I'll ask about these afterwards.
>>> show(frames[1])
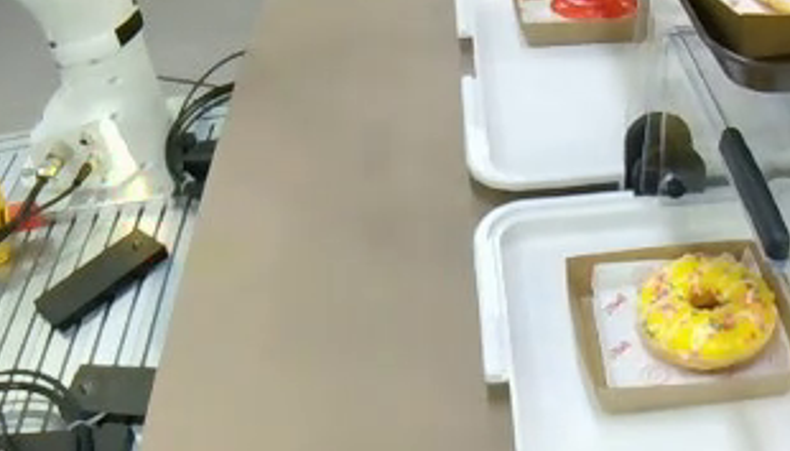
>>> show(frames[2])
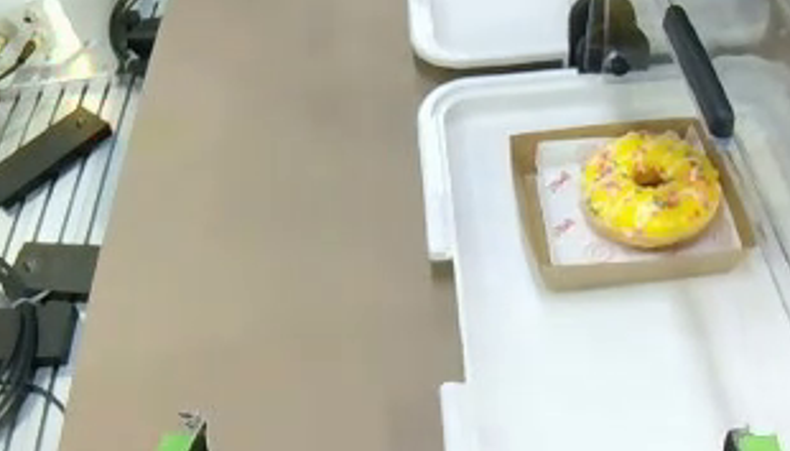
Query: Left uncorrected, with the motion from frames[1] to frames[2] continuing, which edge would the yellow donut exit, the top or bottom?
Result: top
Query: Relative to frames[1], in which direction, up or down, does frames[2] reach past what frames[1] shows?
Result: down
